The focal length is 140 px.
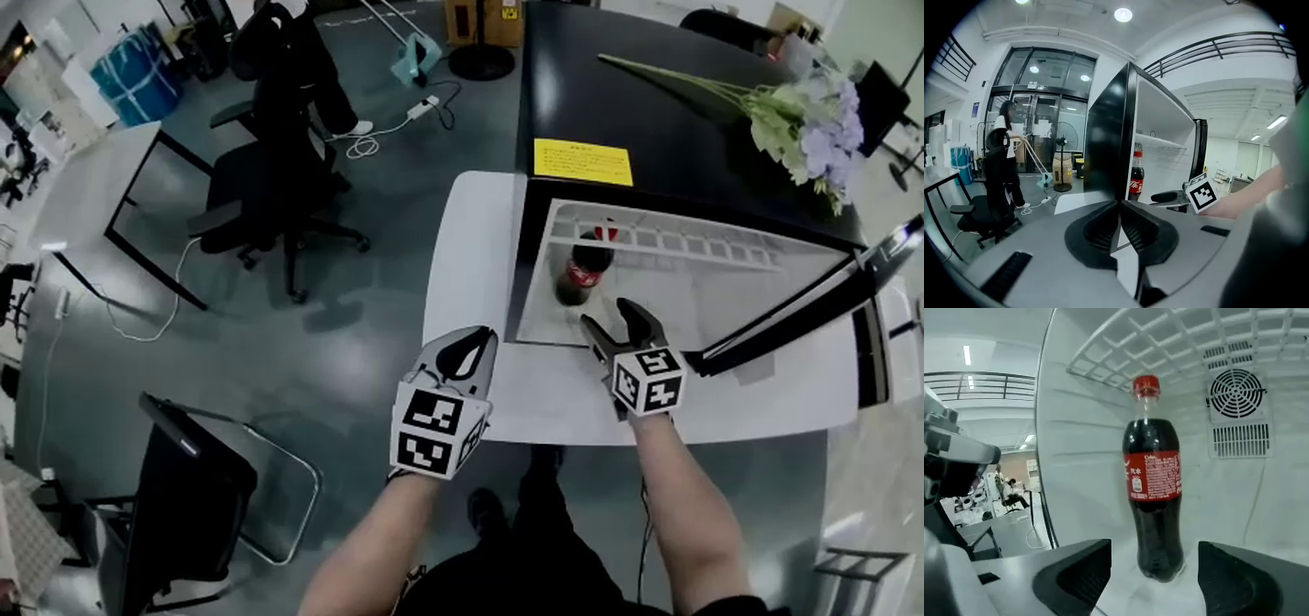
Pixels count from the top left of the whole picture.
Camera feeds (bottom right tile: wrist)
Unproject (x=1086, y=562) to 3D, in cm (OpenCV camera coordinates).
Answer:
(-1.9, 5.3, 6.6)

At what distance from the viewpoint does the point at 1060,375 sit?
174 mm

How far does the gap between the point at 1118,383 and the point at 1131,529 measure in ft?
0.84

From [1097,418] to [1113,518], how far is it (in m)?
0.15

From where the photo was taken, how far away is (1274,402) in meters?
0.11

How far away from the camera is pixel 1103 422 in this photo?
21.0cm

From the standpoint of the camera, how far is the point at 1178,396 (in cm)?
23.5

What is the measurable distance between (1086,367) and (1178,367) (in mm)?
174

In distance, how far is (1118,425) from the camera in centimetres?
22.5

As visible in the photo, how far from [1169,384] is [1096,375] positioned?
0.15 metres

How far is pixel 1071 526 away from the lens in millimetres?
176

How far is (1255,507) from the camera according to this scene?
141 mm

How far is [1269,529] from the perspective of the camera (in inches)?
4.68

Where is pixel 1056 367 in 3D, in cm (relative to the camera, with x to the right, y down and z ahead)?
(-8.4, -12.5, 17.1)

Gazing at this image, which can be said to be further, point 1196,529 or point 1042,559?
point 1196,529

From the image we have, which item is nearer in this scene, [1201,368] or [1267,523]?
[1267,523]
